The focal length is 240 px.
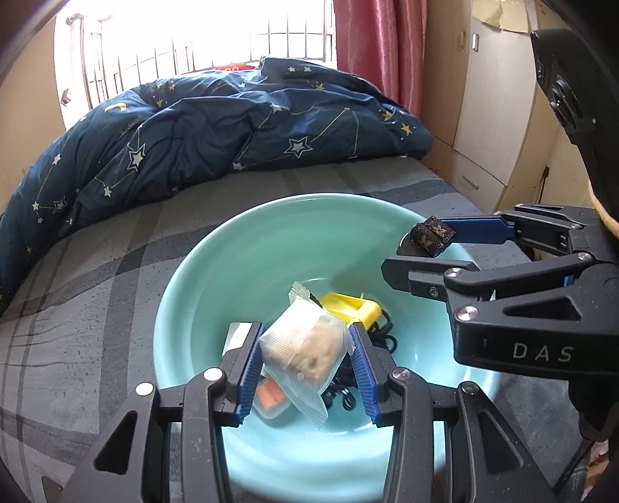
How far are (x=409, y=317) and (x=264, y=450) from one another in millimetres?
190

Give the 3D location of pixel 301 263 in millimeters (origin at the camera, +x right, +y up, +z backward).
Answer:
(-4, 4, -268)

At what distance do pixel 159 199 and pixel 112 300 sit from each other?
25.4cm

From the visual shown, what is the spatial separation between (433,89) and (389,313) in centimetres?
123.0

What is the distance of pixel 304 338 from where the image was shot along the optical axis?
0.364 feet

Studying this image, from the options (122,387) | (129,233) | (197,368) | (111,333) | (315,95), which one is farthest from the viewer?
(315,95)

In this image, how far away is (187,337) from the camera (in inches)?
6.44

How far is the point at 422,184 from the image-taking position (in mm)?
430

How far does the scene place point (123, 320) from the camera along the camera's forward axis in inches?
9.60

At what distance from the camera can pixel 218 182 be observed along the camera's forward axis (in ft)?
1.51

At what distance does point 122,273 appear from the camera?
297 mm

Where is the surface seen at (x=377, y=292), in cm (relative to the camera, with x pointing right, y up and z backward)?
(8.0, -2.8, -25.7)

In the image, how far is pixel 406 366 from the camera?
0.675 ft

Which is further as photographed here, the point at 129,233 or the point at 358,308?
the point at 129,233

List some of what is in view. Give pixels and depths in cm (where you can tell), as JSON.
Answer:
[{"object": "clear snack packet", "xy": [305, 348]}, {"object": "yellow case", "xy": [350, 309], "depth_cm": 21.7}, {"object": "wardrobe", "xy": [483, 108]}, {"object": "teal basin", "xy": [240, 247], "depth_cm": 22.9}, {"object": "rolled brown patterned strap", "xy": [431, 236]}, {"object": "dark blue star-print duvet", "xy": [193, 128], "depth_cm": 38.4}]

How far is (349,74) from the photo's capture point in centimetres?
47.6

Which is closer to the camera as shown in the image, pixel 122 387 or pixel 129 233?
pixel 122 387

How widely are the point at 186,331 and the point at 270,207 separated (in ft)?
0.47
